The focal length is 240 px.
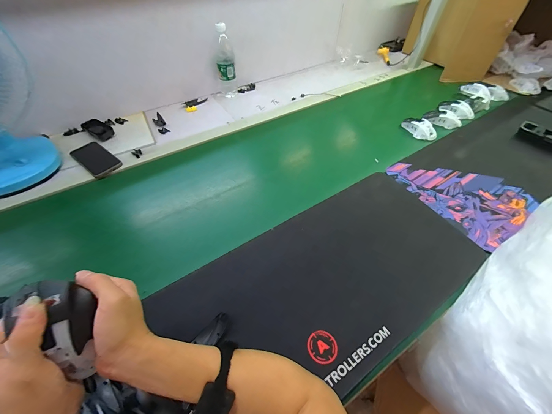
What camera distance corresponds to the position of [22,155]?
0.617 metres

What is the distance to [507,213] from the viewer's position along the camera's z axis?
0.558 meters

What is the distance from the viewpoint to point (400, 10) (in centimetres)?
117.8

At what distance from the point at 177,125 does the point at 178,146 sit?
0.494 ft

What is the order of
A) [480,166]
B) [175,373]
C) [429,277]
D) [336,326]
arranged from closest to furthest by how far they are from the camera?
1. [175,373]
2. [336,326]
3. [429,277]
4. [480,166]

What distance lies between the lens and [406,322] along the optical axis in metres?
0.408

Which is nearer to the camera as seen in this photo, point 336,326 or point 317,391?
point 317,391

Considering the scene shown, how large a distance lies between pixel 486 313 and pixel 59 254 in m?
0.878

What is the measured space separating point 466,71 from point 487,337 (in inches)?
42.57

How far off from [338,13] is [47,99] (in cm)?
109.5

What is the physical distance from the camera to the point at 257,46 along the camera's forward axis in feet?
3.324

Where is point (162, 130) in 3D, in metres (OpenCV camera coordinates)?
(-0.368, -0.249, 0.774)

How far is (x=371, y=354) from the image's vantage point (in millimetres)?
386

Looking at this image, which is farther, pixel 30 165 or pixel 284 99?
pixel 284 99

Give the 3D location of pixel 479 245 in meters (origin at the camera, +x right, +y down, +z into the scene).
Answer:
(0.430, 0.082, 0.504)

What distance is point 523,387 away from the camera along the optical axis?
0.973ft

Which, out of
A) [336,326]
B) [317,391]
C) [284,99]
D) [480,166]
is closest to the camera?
[317,391]

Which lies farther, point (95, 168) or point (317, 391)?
point (95, 168)

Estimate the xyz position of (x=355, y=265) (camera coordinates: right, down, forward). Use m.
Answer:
(0.154, 0.113, 0.462)

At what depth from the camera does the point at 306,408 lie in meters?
0.269

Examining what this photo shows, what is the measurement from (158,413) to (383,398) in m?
0.595

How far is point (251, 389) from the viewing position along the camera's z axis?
0.889ft

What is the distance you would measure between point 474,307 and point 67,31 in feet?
3.582
